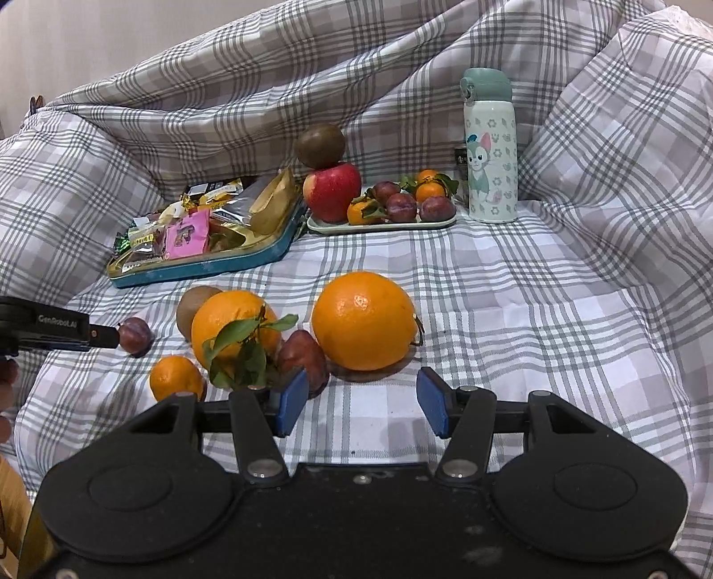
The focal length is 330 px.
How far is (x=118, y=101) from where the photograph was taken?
38.7 cm

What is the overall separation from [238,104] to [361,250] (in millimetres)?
286

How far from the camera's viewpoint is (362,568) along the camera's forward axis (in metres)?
0.035

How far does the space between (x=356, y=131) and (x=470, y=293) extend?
0.939ft

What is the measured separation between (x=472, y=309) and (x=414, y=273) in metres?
0.075

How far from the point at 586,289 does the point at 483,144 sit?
0.653 ft

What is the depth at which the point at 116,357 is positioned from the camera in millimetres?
282

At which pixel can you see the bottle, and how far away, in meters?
(490, 147), 0.340 meters

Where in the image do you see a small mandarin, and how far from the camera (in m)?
(176,379), 0.212 m

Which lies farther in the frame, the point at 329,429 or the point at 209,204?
the point at 209,204

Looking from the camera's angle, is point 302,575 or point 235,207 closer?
point 302,575

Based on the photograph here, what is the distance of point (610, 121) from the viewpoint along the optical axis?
0.810ft

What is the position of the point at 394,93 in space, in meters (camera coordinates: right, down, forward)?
(0.039, -0.266, 0.386)

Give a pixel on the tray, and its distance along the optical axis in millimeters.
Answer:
[383, 225], 383 millimeters

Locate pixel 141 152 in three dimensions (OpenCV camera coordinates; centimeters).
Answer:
(-41.3, -26.0, 47.3)

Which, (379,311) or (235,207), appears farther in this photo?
(235,207)

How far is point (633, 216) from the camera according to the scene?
0.701 feet

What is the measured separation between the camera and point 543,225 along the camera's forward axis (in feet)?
1.195

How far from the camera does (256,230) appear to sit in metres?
0.373

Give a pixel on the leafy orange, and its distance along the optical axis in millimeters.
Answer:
[234, 328], 188 millimeters

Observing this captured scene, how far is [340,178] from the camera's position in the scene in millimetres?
388
